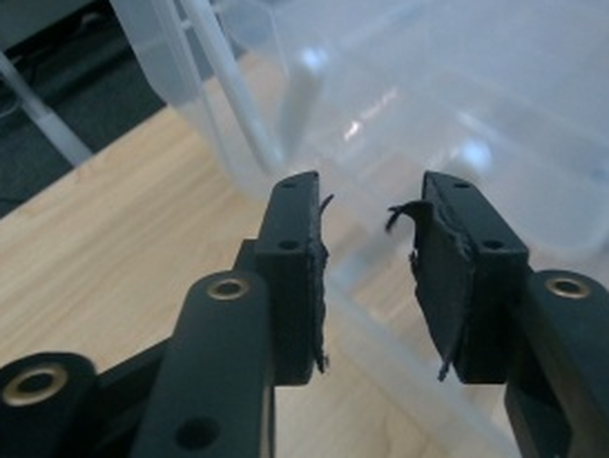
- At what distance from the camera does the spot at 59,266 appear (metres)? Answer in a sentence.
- The distance from the camera to the spot at 59,266 is 0.375 metres.
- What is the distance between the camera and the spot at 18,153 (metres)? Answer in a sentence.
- From where the picture was taken, the spot at 18,153 is about 1.620 metres away.
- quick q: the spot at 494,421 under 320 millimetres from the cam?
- yes
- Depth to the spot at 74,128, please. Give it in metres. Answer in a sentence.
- From where the picture was taken, the spot at 74,128 is about 1.604 metres away.
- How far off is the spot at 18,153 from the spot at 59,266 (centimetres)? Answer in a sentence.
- The segment joining the spot at 59,266 and the spot at 18,153 has a length of 147.0 centimetres.
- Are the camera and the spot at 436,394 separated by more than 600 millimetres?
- no
